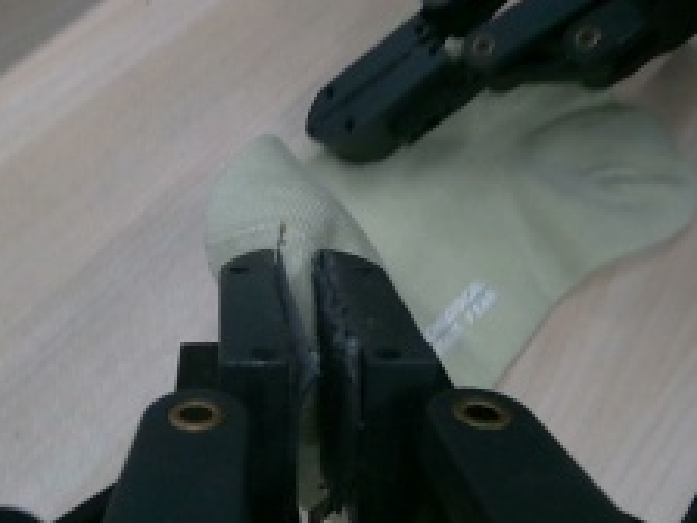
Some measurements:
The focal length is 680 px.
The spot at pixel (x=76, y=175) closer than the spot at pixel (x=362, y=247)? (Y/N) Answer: N
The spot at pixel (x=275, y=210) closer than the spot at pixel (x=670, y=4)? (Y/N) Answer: Y
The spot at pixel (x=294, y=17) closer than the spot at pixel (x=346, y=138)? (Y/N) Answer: N
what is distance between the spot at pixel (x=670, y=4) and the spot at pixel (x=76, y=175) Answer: about 14.9 cm
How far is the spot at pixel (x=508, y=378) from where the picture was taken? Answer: about 18.1 cm
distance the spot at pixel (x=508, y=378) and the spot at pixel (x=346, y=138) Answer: about 7.5 cm
